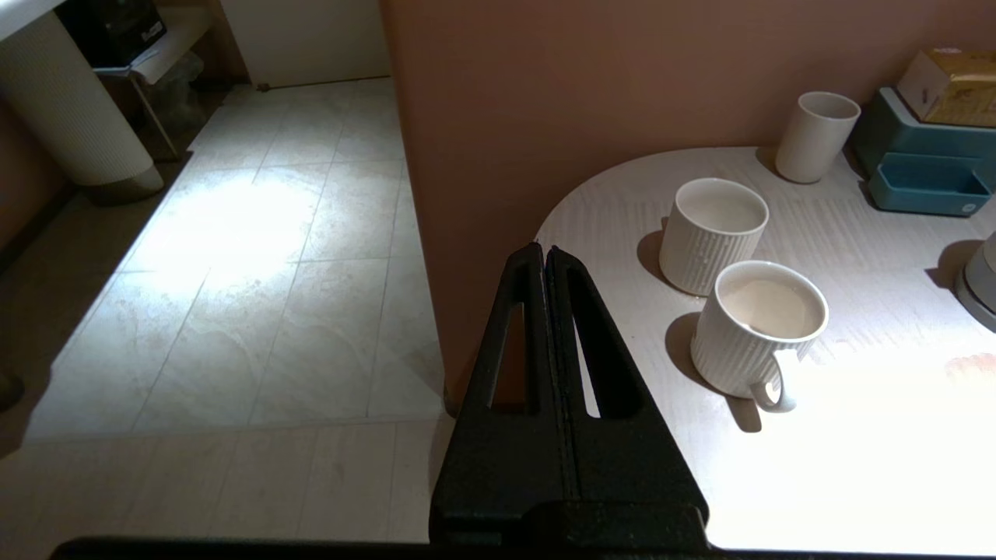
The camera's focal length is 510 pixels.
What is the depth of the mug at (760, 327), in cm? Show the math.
True span ≈ 12.4 cm
Edge pixels: (734, 395), (784, 266)
Apparent span = √((784 − 734)² + (395 − 266)²) = 138 px
Depth = focal length × true span / apparent span = 510 × 12.4 / 138 = 45.8 cm
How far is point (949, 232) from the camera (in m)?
0.61
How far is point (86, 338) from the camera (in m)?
1.64
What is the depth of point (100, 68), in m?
1.97
